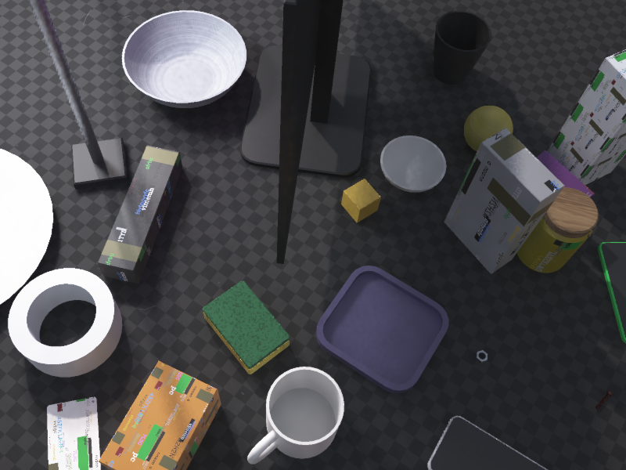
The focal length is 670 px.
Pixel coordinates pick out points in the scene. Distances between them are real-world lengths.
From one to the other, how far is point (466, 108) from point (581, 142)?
183mm

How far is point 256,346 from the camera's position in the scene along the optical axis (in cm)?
76.6

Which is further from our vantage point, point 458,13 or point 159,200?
point 458,13

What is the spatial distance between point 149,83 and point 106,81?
0.068 meters

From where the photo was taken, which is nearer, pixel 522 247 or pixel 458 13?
pixel 522 247

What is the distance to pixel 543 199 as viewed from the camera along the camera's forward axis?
0.705 metres

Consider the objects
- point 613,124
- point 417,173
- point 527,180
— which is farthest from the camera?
point 417,173

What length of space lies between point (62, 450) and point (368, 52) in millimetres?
701

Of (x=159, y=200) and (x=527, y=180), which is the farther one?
(x=159, y=200)

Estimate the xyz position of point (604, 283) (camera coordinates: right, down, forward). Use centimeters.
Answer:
(37.8, 6.2, 86.4)

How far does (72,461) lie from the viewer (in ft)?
2.364

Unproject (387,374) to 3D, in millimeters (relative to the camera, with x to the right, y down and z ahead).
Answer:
(88, 164, 786)

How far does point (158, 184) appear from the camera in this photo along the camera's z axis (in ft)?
2.793

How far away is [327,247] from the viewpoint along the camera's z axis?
86.5 centimetres

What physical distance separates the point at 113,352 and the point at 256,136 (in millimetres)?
349

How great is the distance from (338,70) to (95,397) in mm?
569

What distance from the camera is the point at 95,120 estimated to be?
93.9 centimetres

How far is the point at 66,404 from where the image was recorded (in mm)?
749

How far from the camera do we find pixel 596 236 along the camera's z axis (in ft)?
2.945

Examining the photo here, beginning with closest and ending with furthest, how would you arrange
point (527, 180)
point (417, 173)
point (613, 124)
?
point (527, 180)
point (613, 124)
point (417, 173)

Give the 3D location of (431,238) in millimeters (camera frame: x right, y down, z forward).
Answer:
(157, 5, 881)

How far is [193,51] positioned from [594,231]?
24.77 inches

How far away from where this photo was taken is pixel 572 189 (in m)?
0.799
